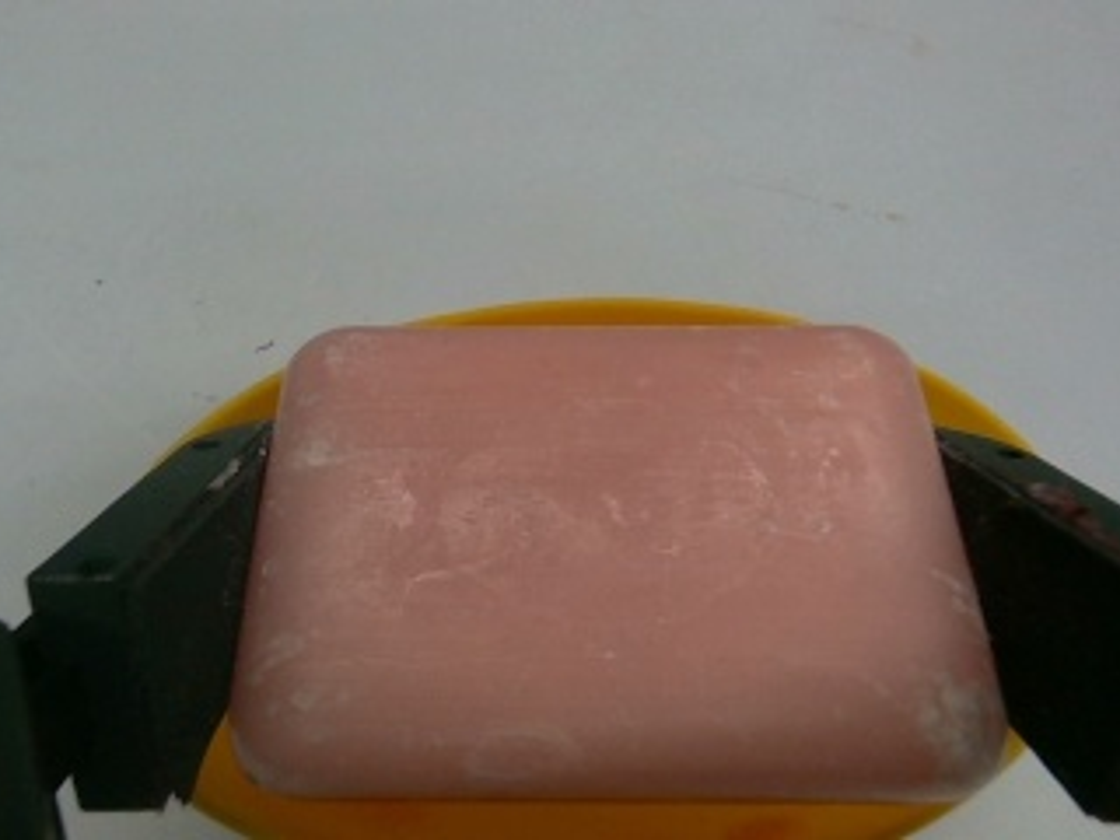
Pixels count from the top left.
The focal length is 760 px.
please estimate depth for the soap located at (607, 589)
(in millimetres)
72 mm
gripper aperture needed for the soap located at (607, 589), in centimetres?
4.7 cm
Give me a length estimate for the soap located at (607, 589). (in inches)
2.8 in
